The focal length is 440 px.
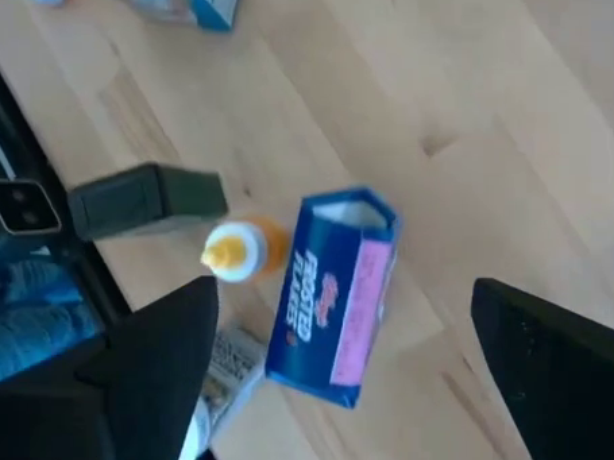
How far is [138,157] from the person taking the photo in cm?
31.8

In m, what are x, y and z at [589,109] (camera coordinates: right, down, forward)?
(0.163, -0.069, 0.250)

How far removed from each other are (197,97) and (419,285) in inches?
7.73

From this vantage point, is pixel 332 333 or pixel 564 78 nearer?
pixel 332 333

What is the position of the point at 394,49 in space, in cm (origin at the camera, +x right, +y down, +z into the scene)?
(5.5, -11.4, 27.3)

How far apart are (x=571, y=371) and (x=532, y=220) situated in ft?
0.688

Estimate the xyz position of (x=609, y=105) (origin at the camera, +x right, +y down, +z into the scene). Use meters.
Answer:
(0.173, -0.071, 0.247)

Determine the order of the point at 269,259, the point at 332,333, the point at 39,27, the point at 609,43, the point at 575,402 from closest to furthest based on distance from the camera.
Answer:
the point at 575,402 < the point at 332,333 < the point at 269,259 < the point at 609,43 < the point at 39,27

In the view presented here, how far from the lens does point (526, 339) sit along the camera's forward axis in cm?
8.4

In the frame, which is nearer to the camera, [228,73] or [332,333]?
[332,333]

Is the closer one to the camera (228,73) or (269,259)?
(269,259)

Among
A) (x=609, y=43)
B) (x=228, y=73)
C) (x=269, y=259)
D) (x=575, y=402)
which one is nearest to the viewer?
(x=575, y=402)

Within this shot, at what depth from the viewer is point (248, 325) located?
30.4 cm

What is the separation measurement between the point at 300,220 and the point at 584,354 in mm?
111

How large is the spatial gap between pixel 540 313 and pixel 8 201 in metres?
0.322

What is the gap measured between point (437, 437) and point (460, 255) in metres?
0.117

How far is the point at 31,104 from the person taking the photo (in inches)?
13.28

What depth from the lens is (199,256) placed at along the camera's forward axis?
1.018 feet

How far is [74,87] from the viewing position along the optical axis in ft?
1.074

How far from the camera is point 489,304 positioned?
0.098 m

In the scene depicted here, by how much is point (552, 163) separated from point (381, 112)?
106mm

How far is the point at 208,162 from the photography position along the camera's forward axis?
30.5cm

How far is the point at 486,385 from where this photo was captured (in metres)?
0.270
